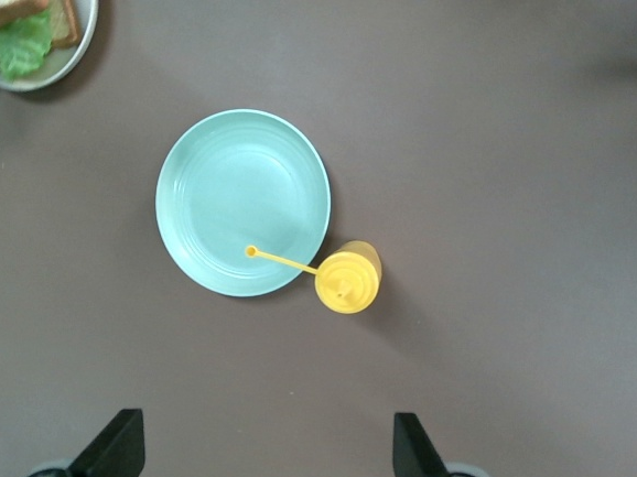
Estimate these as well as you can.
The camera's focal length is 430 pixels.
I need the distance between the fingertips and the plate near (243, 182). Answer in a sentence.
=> The gap is 35.0 centimetres.
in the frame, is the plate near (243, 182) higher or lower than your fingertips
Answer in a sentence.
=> The plate near (243, 182) is higher in the frame.
